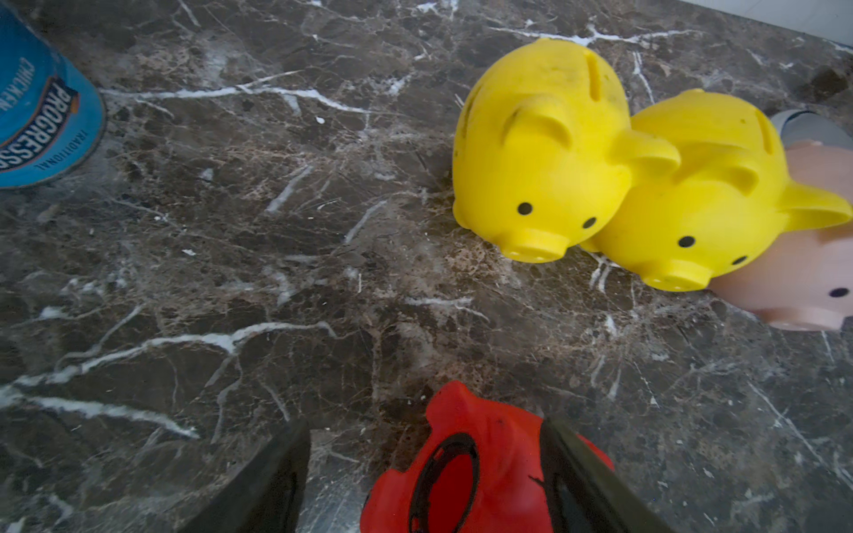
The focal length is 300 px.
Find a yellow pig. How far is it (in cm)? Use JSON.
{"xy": [552, 156], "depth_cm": 13.9}
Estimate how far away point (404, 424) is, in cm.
18.4
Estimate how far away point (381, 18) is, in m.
0.259
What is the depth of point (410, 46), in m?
0.258
